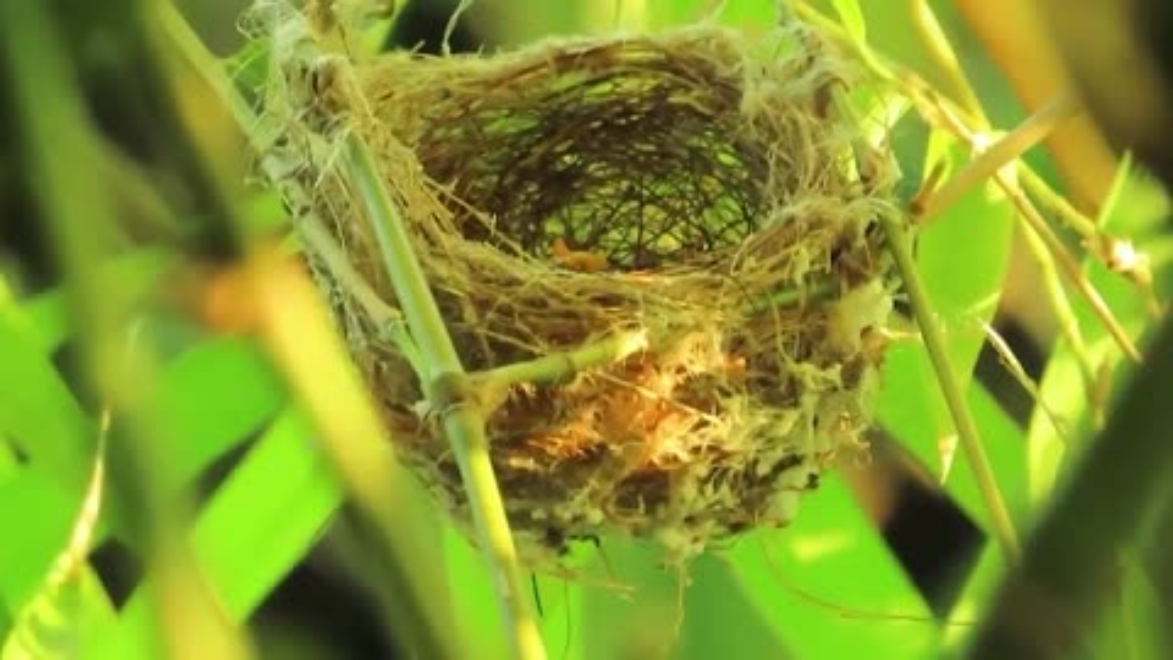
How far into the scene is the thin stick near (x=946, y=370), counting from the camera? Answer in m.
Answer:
0.402
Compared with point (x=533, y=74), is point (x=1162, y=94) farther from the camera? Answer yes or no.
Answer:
No
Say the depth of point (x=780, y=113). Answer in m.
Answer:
0.443
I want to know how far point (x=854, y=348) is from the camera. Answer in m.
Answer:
0.416
